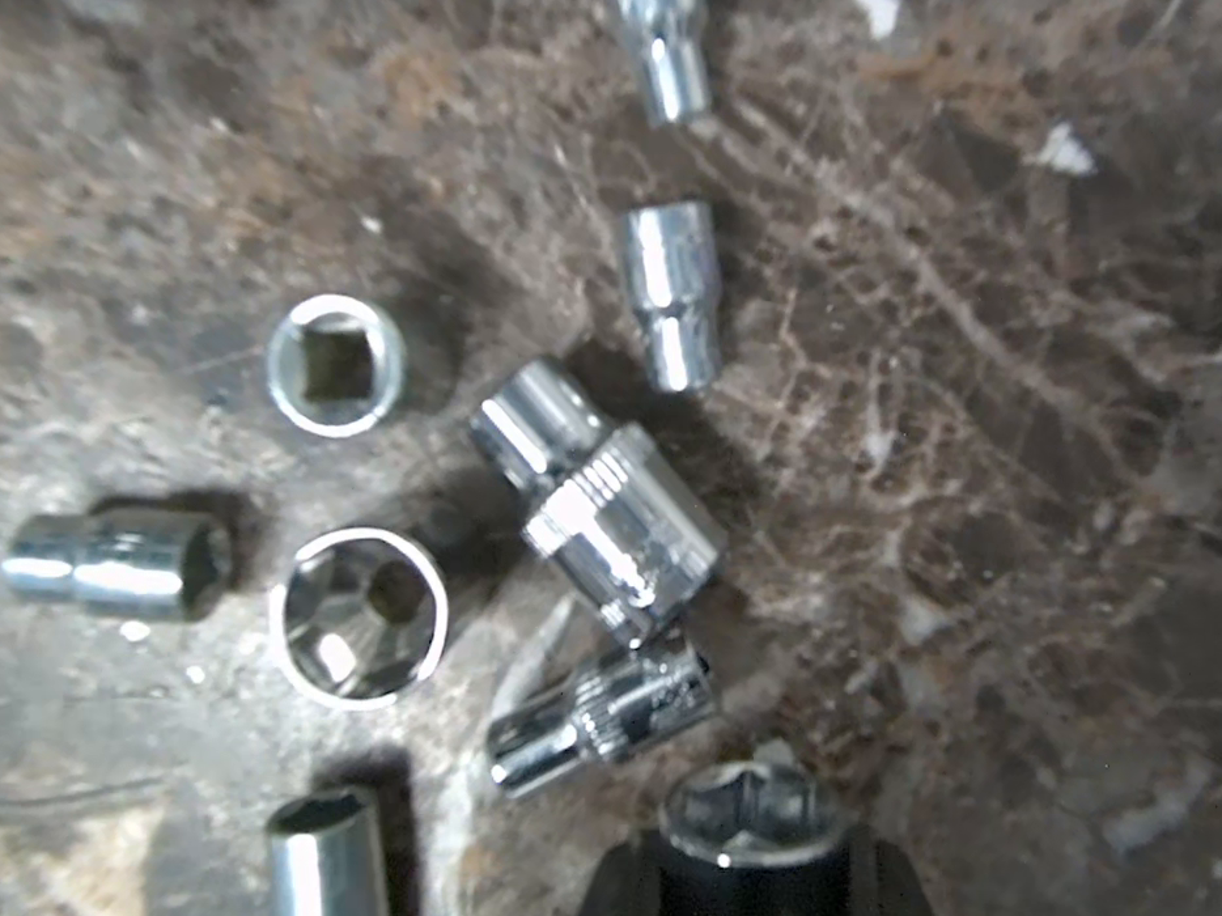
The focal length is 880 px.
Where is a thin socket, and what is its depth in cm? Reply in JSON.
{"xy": [670, 241], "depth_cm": 9.4}
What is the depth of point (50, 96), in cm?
10.1
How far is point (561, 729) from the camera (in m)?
0.097
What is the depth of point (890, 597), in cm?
10.7
